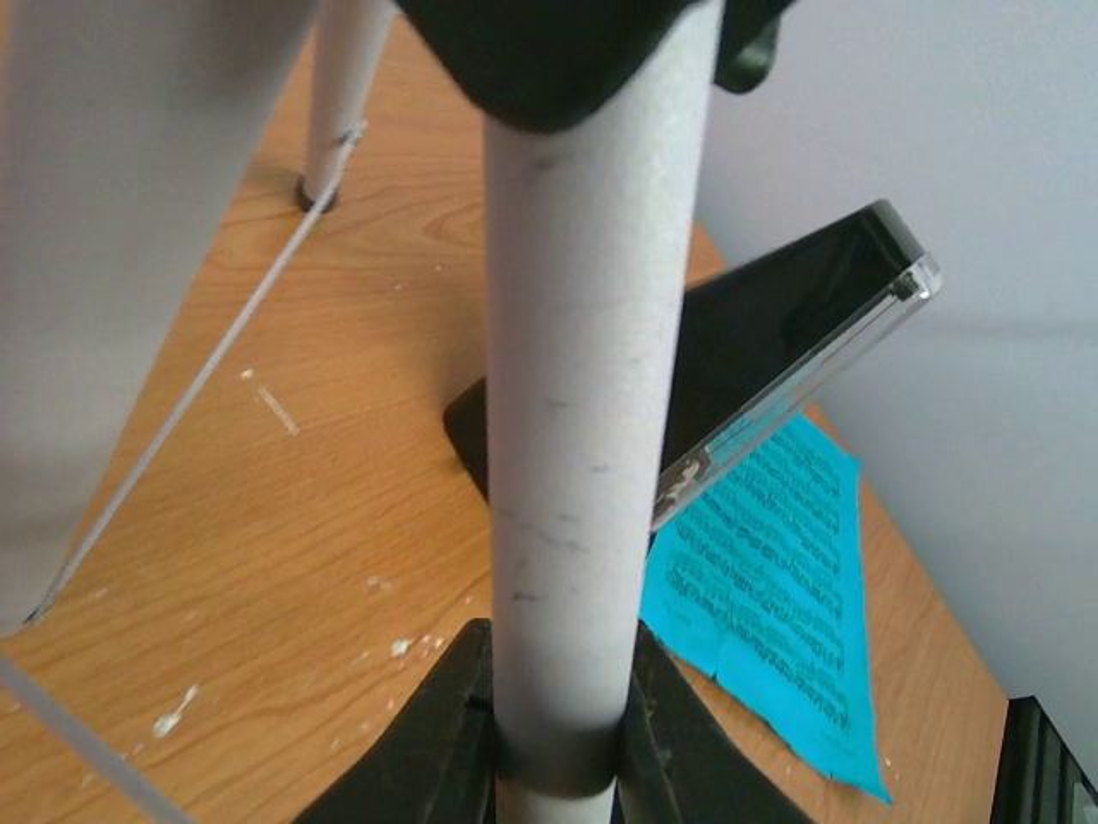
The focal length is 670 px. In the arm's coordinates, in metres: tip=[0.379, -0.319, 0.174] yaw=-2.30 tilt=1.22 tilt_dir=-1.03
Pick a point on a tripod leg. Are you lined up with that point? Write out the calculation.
Tripod leg: at (589, 201)
Going straight down, the gripper lands at: (199, 806)
Offset right in the image ≈ -0.045 m (measured in the arm's xy plane; from this camera angle, the point appears right of the landing spot)
Offset up in the image ≈ 0.001 m
Image right, in the arm's axes = (cos(yaw), sin(yaw)) = (cos(-2.30), sin(-2.30)) = (-0.666, -0.746)
Image up, in the arm's axes = (-sin(yaw), cos(yaw)) = (0.746, -0.666)
Move = offset right × image right + offset up × image up = -0.045 × (-0.666, -0.746) + 0.001 × (0.746, -0.666) = (0.031, 0.033) m
Goal = tip + move = (0.379, -0.319) + (0.031, 0.033) = (0.410, -0.286) m
Distance to move = √(0.031² + 0.033²) = 0.045 m
Lined up (within 0.02 m)? 0.045 ≥ 0.02, so no
